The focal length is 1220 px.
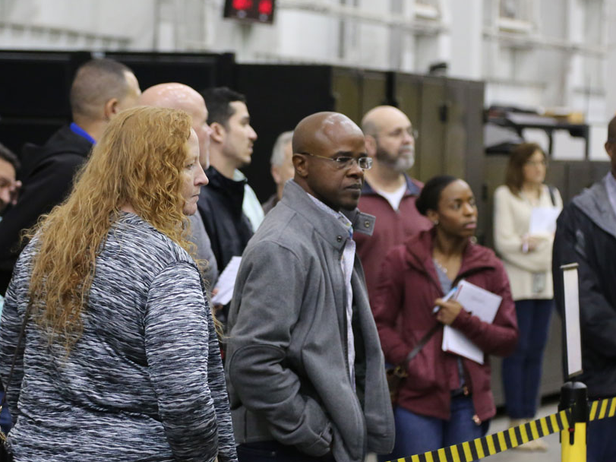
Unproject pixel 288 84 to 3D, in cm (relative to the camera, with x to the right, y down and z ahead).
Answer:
(-10, -76, 633)

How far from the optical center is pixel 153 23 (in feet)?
42.6

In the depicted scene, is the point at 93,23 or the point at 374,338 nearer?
the point at 374,338

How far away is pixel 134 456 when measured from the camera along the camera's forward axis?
8.01ft

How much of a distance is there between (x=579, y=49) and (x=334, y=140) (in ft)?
53.7

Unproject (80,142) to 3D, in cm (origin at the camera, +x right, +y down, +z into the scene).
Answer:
(-71, -28, 381)

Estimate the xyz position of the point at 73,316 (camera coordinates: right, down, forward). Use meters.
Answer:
(-0.47, 0.17, 2.40)

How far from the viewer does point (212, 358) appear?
2.54 metres

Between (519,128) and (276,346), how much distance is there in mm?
6455

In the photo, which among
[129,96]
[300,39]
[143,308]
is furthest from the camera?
[300,39]

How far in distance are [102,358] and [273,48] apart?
12075 millimetres

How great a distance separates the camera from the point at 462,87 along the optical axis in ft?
24.6

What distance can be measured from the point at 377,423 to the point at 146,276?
44.2 inches

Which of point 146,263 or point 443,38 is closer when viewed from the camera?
point 146,263

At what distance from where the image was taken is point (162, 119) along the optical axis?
2528 mm

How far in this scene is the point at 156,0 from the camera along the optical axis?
42.3ft

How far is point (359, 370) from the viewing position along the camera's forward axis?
337cm

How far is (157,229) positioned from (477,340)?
2072 millimetres

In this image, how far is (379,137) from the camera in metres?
5.25

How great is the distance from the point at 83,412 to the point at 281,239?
34.9 inches

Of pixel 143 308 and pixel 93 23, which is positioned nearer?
pixel 143 308

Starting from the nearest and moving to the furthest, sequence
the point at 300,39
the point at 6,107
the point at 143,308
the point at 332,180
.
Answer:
the point at 143,308 < the point at 332,180 < the point at 6,107 < the point at 300,39

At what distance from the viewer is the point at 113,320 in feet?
7.90
